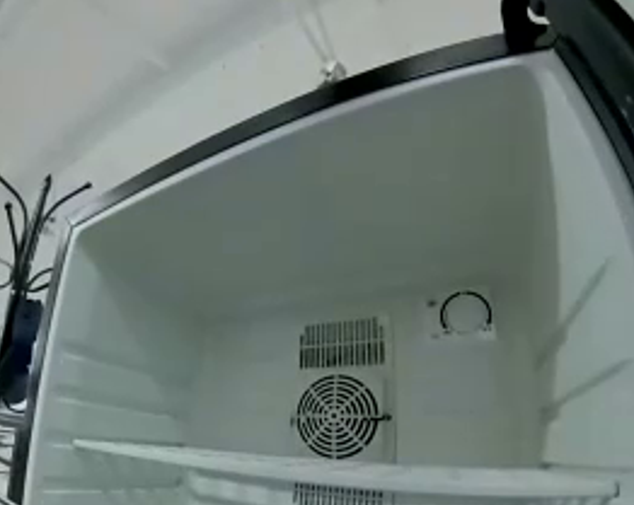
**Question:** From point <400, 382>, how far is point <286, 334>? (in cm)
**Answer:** 13.6 cm.

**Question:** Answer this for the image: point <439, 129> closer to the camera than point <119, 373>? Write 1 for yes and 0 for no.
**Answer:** 1

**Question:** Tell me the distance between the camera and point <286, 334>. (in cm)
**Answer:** 41.6 cm.

